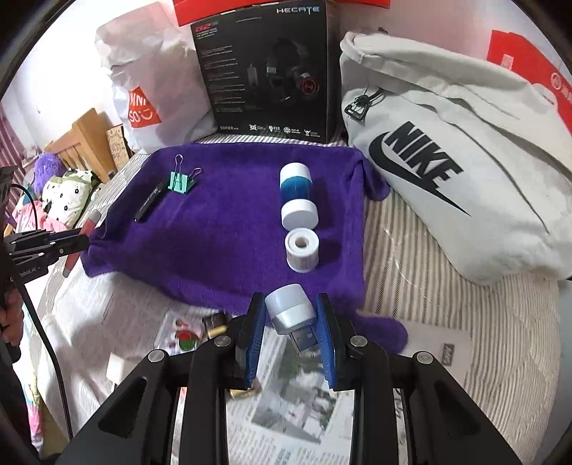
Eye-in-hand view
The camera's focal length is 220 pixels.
> Tell me the distance from the camera to point 133,234.
approximately 24.8 cm
> Taking depth into account, what's the distance between point 121,211 and point 133,234?
approximately 4.6 cm
> Measure point 372,297 to point 276,420, straight line.
approximately 13.8 cm
